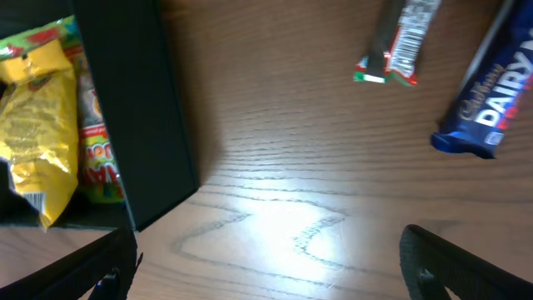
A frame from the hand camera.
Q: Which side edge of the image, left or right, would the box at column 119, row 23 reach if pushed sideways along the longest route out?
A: Right
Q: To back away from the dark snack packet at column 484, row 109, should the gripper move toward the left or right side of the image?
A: Left
